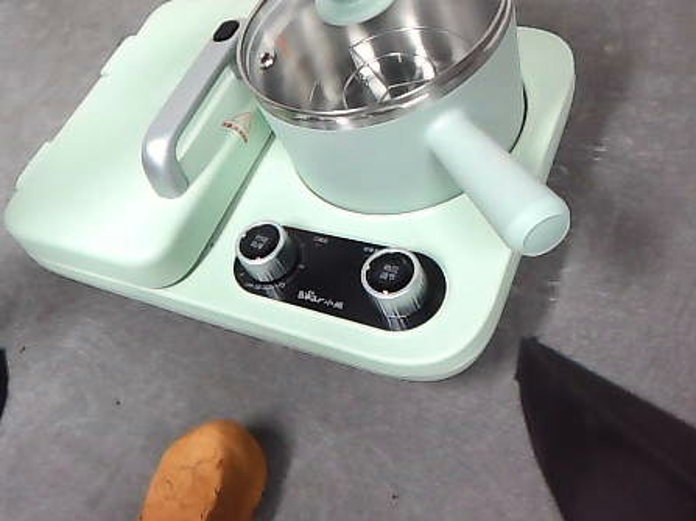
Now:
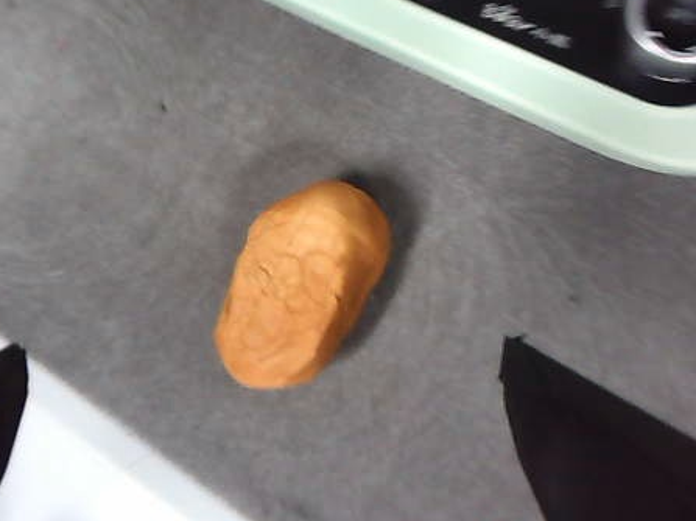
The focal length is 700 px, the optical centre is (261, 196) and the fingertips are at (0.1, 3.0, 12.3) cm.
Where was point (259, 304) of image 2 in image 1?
[162, 507]
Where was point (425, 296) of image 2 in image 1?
[296, 512]
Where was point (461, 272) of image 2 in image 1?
[319, 490]
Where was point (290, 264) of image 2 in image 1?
[185, 473]
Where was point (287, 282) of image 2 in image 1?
[182, 487]
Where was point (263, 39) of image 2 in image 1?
[189, 348]
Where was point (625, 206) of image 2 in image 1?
[420, 424]
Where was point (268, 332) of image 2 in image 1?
out of view
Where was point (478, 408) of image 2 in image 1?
out of view
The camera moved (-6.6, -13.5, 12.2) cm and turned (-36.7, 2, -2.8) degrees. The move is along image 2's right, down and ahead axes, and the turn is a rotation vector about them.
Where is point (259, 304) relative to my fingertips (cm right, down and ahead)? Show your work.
In image 1: (162, 507)
Lens distortion: small
Corrected for the turn = (162, 507) rotated by (36.7, -2, 2.8) degrees = (140, 33)
Shift in y = 33 - 304 = -271 px
Pixels from centre = 33 - 196 = -163 px
Depth = (focal length * move down - pixels from centre * move ahead) / shift = (700 * (-13.5) - (-163) * 12.2) / (-271) = (-9450 - (-1988.6)) / (-271) = -7461.4 / (-271) = 27.5 cm
Right of the camera = (x - centre x) * depth / focal length = (259 - 261) * 27.5 / 700 = -0.1 cm
Down from the camera = (y - centre y) * depth / focal length = (304 - 196) * 27.5 / 700 = 4.2 cm
From the fingertips = (right, down, depth) - fingertips = (-0.1, 4.2, 27.5) - (0.1, 3.0, 12.3) = (-0.2, 1.2, 15.2) cm
Between the fingers? no
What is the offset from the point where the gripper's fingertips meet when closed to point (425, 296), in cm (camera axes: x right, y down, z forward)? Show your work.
In image 1: (296, 512)
Lens distortion: small
Corrected for the turn = (296, 512) rotated by (36.7, -2, 2.8) degrees = (266, 43)
Shift in y = 43 - 296 = -253 px
Pixels from centre = 43 - 196 = -153 px
Depth = (focal length * move down - pixels from centre * move ahead) / shift = (700 * (-13.5) - (-153) * 12.2) / (-253) = (-9450 - (-1866.6)) / (-253) = -7583.4 / (-253) = 30.0 cm
Right of the camera = (x - centre x) * depth / focal length = (425 - 261) * 30.0 / 700 = 7.0 cm
Down from the camera = (y - centre y) * depth / focal length = (296 - 196) * 30.0 / 700 = 4.3 cm
From the fingertips = (right, down, depth) - fingertips = (7.0, 4.3, 30.0) - (0.1, 3.0, 12.3) = (6.9, 1.3, 17.7) cm
Between the fingers? no
